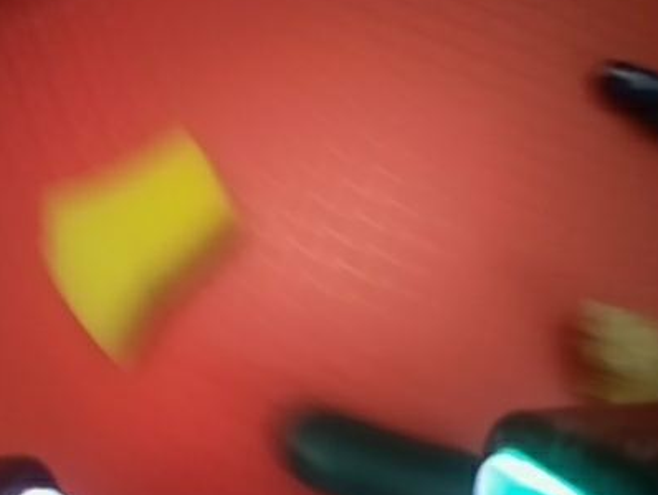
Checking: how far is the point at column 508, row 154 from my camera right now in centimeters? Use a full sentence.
The depth of the point at column 508, row 154 is 17.9 cm.

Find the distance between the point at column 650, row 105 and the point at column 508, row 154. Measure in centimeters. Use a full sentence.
Going straight from the point at column 650, row 105 to the point at column 508, row 154 covers 4.8 cm.

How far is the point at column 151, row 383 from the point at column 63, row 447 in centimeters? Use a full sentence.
distance from the point at column 151, row 383 to the point at column 63, row 447 is roughly 3.6 cm

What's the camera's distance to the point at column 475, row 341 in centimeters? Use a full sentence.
The distance from the camera to the point at column 475, row 341 is 17.1 cm.

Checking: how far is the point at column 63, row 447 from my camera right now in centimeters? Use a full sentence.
The point at column 63, row 447 is at a depth of 16.1 cm.

